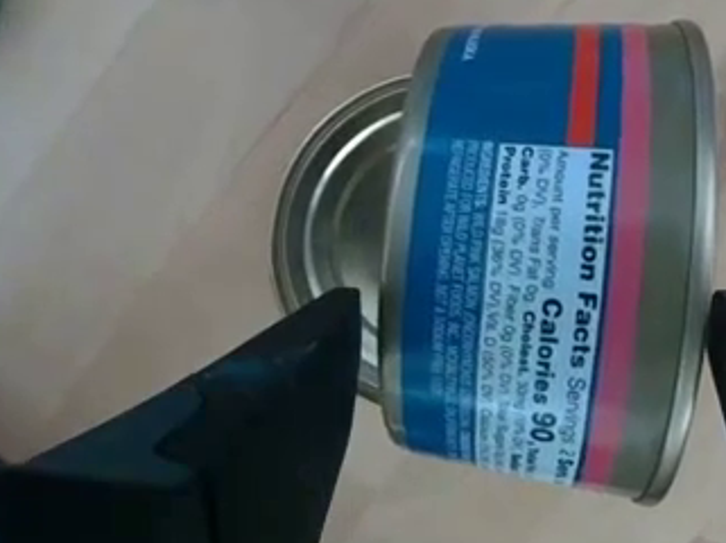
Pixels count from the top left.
Quick check: width of the blue-labelled tin seen at (x=543, y=295) (cm)?
=> 4.3
What is the distance between the camera and the blue-labelled tin seen at (x=543, y=295) (cm)?
=> 9.7
Length of the blue-labelled tin seen at (x=543, y=295) (longest side) (cm)?
=> 7.0
